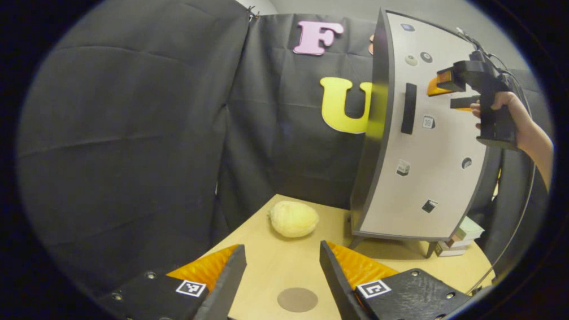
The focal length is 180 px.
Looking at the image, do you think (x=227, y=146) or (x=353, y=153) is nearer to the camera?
(x=353, y=153)

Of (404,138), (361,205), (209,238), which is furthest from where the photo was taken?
(209,238)

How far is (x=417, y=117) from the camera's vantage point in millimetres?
368

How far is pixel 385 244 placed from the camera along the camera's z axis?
0.59 meters

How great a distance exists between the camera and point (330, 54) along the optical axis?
2.801 feet

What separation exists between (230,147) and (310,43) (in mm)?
875

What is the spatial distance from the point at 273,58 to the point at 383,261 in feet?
4.15

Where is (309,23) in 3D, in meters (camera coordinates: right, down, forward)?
(0.169, -1.011, 0.841)

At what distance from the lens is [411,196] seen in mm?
417

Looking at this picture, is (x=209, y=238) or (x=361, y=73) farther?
(x=209, y=238)

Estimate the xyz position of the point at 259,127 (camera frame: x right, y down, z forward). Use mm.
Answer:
(-140, -204, 969)

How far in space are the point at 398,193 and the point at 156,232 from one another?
3.372 ft

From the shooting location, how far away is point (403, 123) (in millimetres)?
377

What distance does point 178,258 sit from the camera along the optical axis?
0.77m

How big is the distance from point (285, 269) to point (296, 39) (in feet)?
4.29

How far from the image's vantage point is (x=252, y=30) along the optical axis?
0.90 metres

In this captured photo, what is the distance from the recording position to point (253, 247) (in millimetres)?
556

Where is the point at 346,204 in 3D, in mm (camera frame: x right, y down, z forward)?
(346, 283, 934)

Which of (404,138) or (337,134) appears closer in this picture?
(404,138)

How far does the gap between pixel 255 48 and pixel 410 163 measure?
108.9cm

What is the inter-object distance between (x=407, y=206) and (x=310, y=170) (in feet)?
1.89

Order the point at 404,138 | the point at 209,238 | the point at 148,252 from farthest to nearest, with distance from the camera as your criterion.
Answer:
1. the point at 209,238
2. the point at 148,252
3. the point at 404,138

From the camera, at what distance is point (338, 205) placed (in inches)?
37.50
